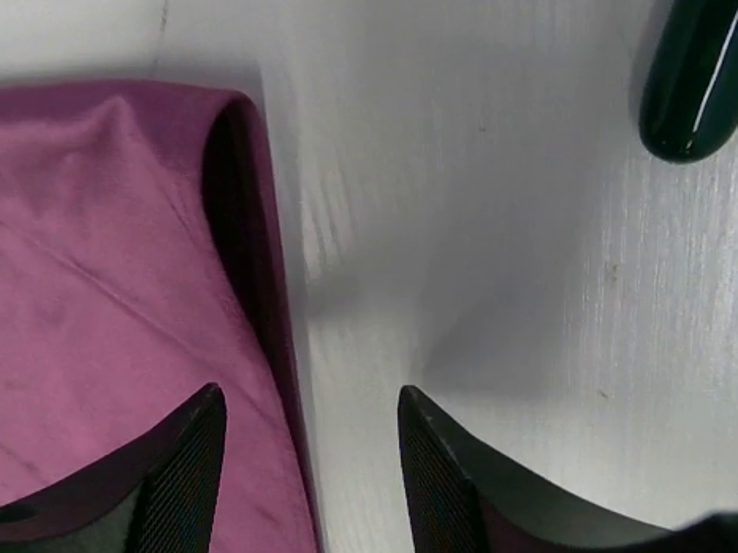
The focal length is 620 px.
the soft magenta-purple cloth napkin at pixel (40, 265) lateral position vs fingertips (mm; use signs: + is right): -84
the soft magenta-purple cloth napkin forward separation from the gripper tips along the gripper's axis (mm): 54
